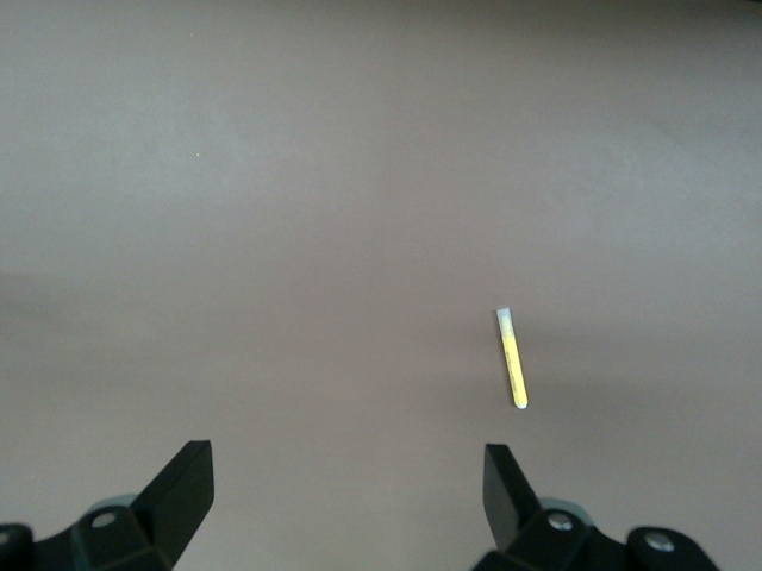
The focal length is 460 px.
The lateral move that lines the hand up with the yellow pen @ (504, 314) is 16.4 cm to the right.
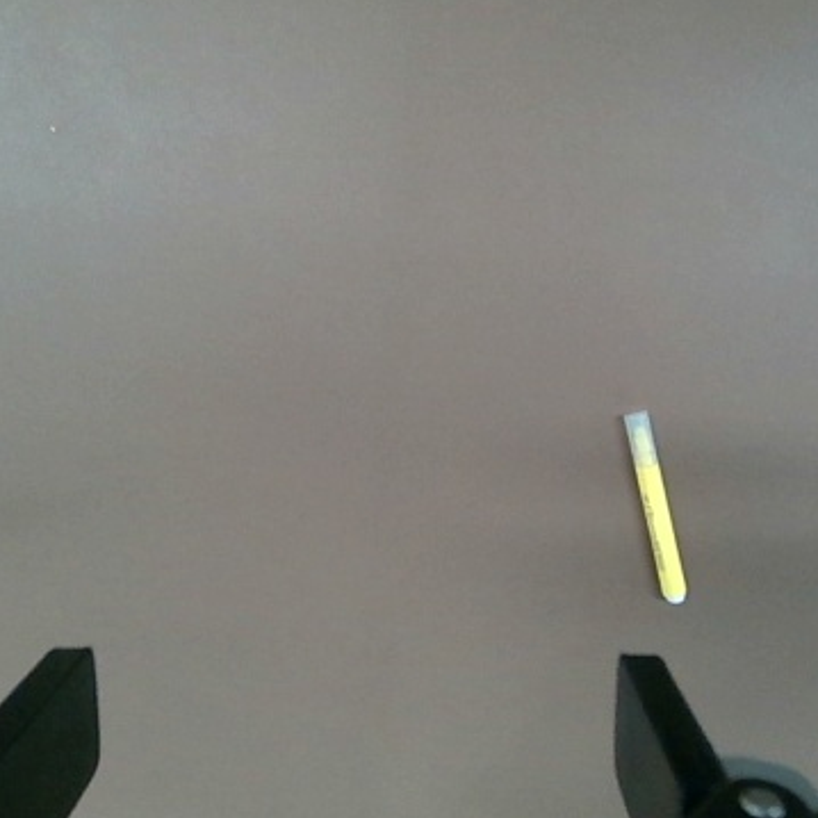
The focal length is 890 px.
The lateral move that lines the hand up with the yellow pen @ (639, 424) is 15.4 cm to the right.
